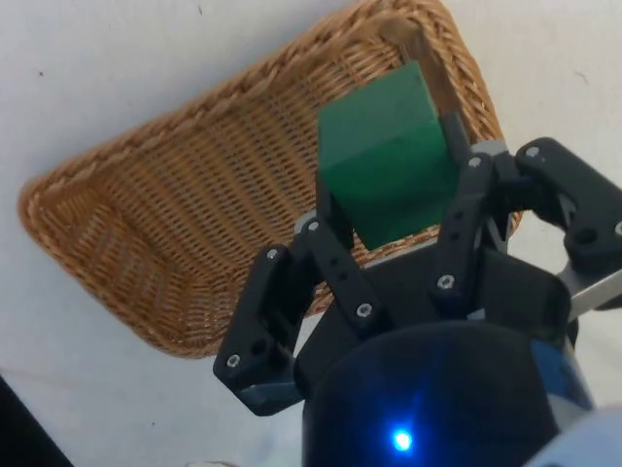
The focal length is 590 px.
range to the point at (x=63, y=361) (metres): 0.576
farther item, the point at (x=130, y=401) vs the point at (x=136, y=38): point at (x=130, y=401)
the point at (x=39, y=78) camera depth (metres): 0.388
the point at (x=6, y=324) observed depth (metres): 0.538
